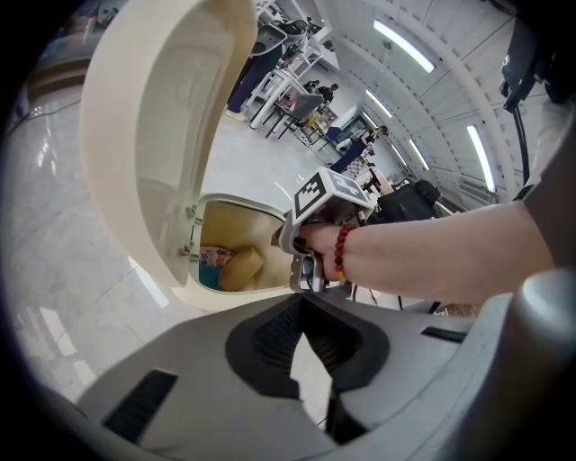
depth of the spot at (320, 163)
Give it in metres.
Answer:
2.514 m
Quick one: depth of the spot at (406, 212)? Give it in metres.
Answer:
1.099 m
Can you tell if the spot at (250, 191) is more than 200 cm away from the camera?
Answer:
No
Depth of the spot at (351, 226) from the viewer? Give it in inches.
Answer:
5.5 in
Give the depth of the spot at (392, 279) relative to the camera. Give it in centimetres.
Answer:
9.6 cm
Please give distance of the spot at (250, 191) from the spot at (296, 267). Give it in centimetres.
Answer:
79.8 cm
